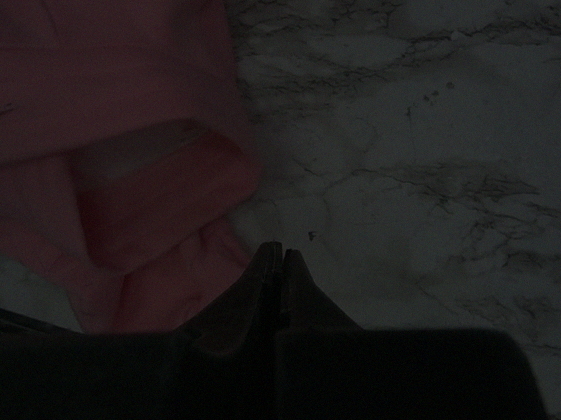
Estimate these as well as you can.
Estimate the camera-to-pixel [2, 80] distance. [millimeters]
roughly 227 mm
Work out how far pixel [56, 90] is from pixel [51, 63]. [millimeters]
roughly 17 mm
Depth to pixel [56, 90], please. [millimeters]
roughly 223 mm
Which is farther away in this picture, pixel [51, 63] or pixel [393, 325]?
pixel [393, 325]
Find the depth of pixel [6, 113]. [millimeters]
roughly 227 mm
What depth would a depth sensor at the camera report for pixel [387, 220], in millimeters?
roughly 318 mm
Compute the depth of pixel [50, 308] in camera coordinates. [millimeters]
roughly 403 mm
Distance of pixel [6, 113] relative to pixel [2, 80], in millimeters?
roughly 18 mm
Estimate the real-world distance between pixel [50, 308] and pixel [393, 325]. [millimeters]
roughly 318 mm
